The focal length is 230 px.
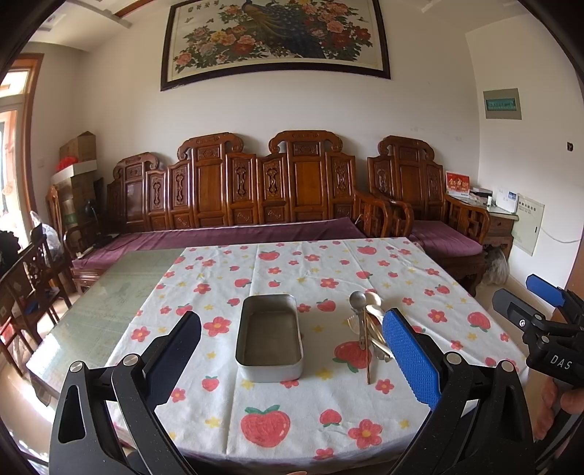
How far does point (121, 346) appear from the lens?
39.7cm

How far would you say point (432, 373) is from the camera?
0.198 ft

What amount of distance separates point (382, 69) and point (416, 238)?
1327 mm

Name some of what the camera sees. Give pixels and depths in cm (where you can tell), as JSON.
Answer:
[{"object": "empty metal tin", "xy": [269, 336], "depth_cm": 46.8}, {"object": "glass-topped table", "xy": [110, 300]}, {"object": "carved wooden bench", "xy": [256, 190], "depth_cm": 150.9}, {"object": "tablecloth", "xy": [329, 263], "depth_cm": 76.9}]

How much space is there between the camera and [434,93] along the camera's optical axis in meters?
1.277

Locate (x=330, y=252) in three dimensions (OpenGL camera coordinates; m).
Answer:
(0.147, -0.015, -0.843)

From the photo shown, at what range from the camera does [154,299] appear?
58.3cm

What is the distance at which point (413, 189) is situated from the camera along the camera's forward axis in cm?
151.3

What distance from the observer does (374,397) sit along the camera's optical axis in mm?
312

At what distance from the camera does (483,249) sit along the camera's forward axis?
3.474 ft

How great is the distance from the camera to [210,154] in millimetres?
1445

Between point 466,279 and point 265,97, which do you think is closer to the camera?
point 466,279

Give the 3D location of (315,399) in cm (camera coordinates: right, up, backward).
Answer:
(4.2, -26.0, -32.3)

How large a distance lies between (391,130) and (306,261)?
1.363 m

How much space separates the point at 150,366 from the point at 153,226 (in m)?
1.818

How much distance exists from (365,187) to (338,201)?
0.259 meters

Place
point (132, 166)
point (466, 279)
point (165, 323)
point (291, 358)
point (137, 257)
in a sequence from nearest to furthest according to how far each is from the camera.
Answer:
point (291, 358) → point (165, 323) → point (137, 257) → point (466, 279) → point (132, 166)

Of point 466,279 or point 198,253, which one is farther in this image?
point 466,279
